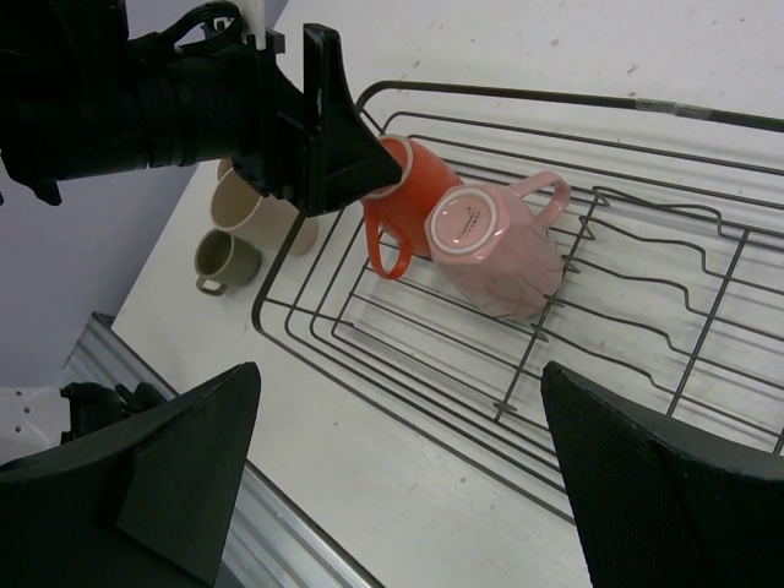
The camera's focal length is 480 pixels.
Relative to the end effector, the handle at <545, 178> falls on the right.
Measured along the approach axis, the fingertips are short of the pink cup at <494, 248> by 14 cm.
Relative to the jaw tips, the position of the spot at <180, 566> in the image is lower.
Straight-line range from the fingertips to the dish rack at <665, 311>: 30 cm.
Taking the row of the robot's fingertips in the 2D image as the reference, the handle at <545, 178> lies above it.
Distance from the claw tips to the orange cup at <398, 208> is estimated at 25 cm.
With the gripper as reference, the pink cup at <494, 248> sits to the right.
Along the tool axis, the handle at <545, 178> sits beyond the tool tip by 21 cm.
